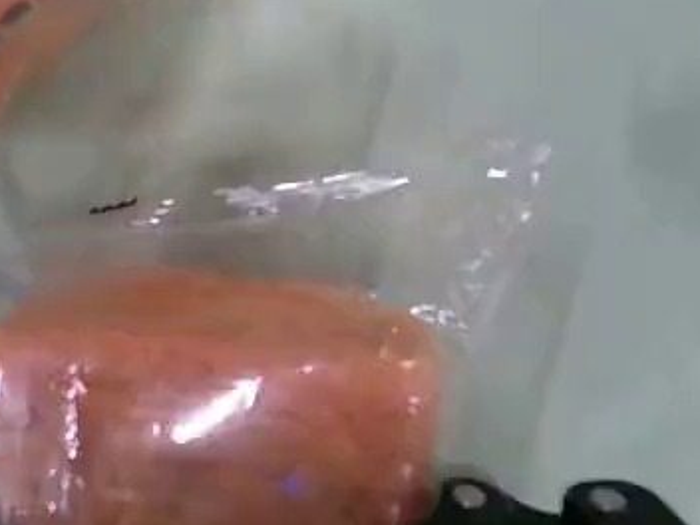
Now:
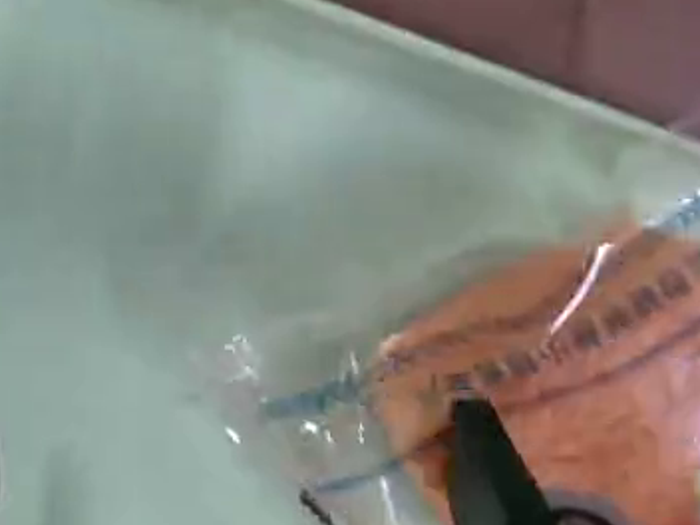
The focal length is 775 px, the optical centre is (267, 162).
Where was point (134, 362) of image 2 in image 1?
[681, 234]
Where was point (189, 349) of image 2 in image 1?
out of view
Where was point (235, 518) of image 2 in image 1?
out of view
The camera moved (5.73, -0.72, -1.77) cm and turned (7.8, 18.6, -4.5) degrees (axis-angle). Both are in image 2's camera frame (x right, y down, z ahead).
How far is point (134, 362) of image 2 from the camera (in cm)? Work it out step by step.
Match in image 1: (681, 234)
Lens distortion: small
With the camera's turn undone = (681, 234) rotated by (-7.8, -18.6, 4.5) degrees = (392, 350)
Shift in x = 392 - 134 = 258 px
Pixels from centre = 392 - 267 = 125 px
Depth = (focal length × move right - pixels from centre × move ahead) / shift = (775 × 5.73 - 125 × (-1.77)) / 258 = (4440.75 - (-221.25)) / 258 = 4662 / 258 = 18.1 cm
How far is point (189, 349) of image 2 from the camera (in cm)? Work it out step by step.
Match in image 1: out of view, so can't triangulate
Estimated depth ≈ 17.8 cm
